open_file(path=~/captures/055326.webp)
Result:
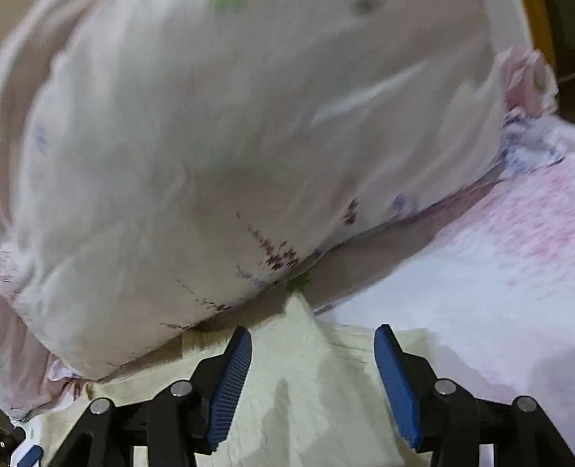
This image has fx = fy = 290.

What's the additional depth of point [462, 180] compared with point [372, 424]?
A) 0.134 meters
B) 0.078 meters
B) 0.078 meters
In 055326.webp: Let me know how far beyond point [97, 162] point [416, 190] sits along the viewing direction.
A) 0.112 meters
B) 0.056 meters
B) 0.056 meters
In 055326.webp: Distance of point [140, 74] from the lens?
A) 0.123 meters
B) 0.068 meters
A) 0.123 meters
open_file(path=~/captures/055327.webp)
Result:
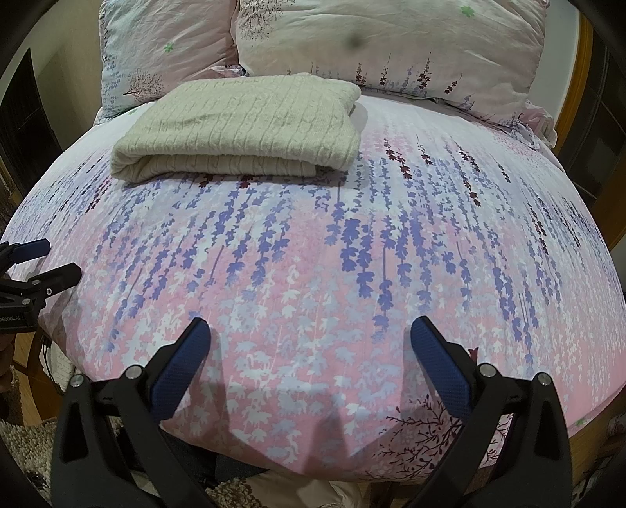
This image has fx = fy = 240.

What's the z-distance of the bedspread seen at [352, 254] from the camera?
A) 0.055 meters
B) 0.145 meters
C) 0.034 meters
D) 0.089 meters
B) 0.145 meters
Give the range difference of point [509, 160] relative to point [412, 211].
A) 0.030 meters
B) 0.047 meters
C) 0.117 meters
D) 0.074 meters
D) 0.074 meters
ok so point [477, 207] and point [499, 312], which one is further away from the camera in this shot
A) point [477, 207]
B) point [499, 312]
A) point [477, 207]
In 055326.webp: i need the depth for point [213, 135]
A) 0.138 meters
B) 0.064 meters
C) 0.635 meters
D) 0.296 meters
A) 0.138 meters
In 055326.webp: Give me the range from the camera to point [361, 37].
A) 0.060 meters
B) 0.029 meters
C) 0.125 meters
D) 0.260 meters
C) 0.125 meters
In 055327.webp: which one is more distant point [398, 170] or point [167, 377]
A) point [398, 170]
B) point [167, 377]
A) point [398, 170]
